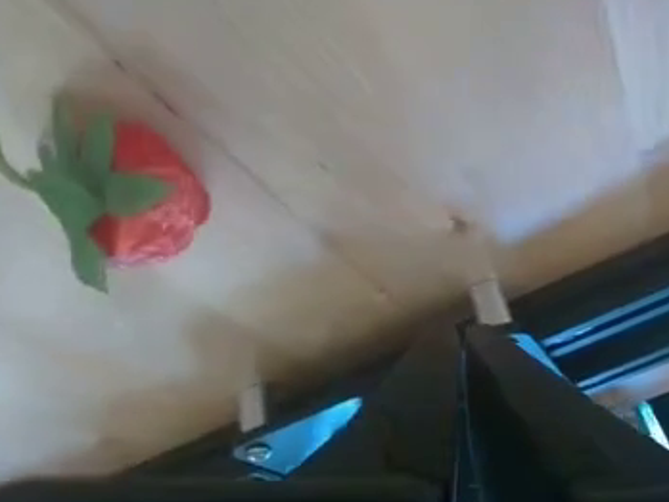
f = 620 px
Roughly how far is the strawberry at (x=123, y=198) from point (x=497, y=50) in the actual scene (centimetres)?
8.9 cm
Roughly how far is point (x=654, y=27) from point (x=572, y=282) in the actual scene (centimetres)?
10.6 cm
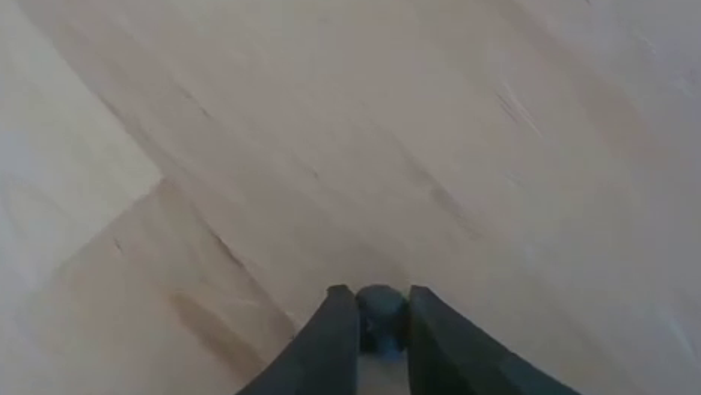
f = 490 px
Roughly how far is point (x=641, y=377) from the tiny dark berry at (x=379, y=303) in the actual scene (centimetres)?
6.2 cm
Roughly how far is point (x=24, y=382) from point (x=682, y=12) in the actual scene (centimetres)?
18.3 cm
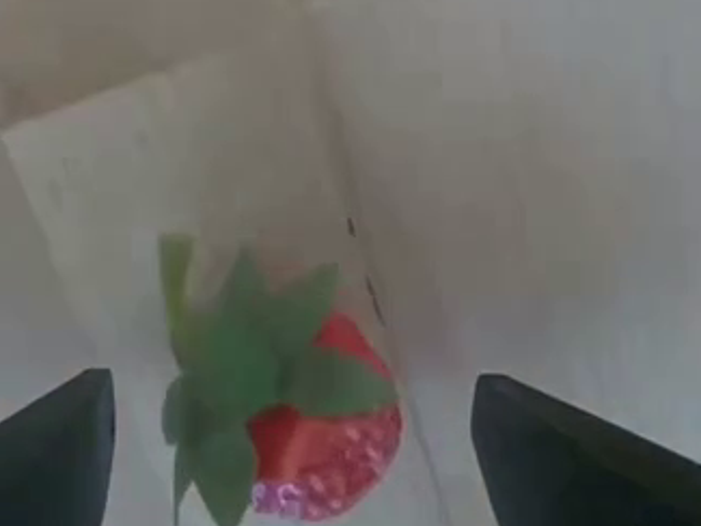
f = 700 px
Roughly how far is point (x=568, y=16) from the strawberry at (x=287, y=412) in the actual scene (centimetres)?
6.6 cm
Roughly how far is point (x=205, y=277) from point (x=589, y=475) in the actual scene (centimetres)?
5.8 cm
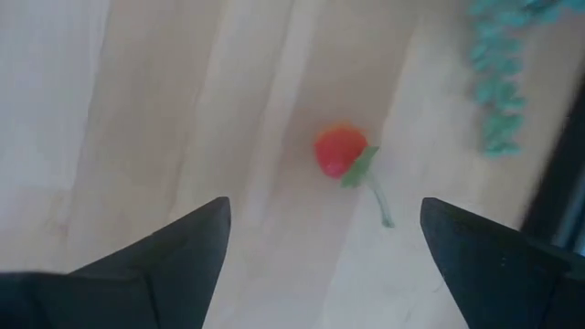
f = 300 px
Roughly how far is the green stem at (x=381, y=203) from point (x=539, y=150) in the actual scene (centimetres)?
9.8 cm
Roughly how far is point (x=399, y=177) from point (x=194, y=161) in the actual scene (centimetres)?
10.9 cm
